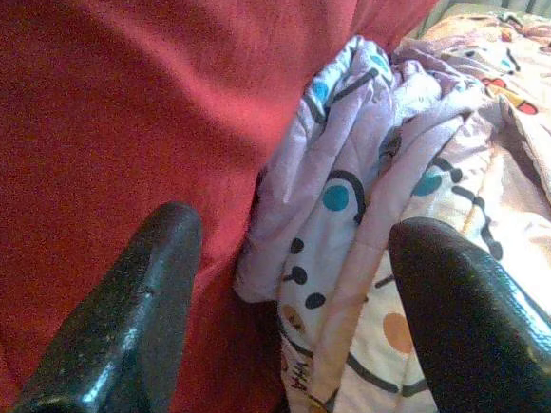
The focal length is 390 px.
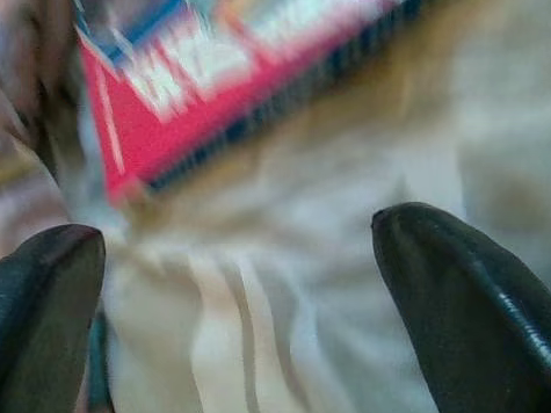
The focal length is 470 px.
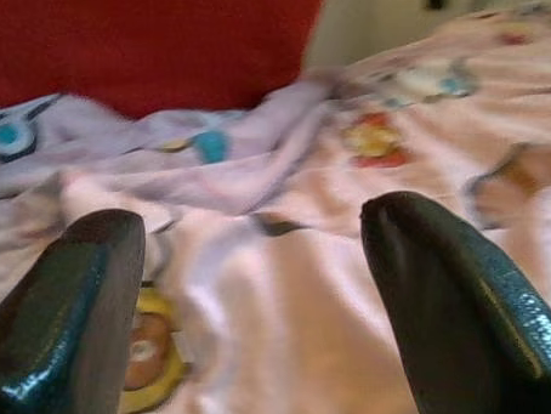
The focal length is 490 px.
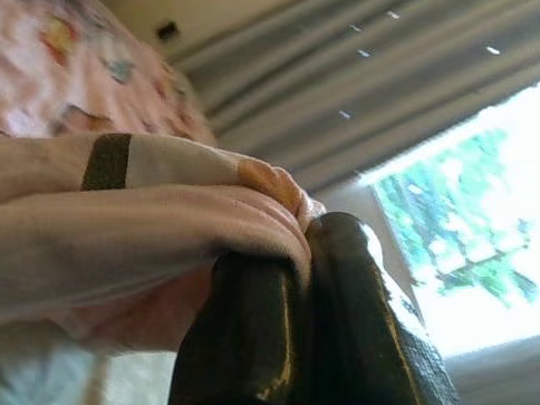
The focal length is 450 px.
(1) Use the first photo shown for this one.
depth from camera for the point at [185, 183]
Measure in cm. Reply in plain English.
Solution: The distance from the camera to the point at [185, 183] is 17.4 cm.
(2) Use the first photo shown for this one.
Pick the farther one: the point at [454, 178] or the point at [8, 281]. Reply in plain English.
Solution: Of the point at [454, 178] and the point at [8, 281], the one with the larger depth is the point at [454, 178].
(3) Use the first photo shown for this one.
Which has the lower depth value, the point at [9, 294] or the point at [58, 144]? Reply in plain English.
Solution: Of the two, the point at [9, 294] and the point at [58, 144], the one nearest the camera is the point at [58, 144].
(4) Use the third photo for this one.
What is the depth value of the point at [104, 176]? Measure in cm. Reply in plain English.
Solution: The point at [104, 176] appears at a camera distance of 36.4 cm.
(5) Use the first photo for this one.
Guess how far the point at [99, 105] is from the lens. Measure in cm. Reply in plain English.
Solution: The distance from the camera to the point at [99, 105] is 12.6 cm.
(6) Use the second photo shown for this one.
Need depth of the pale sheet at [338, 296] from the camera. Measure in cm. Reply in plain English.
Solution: The camera sees the pale sheet at [338, 296] at a depth of 12.0 cm.
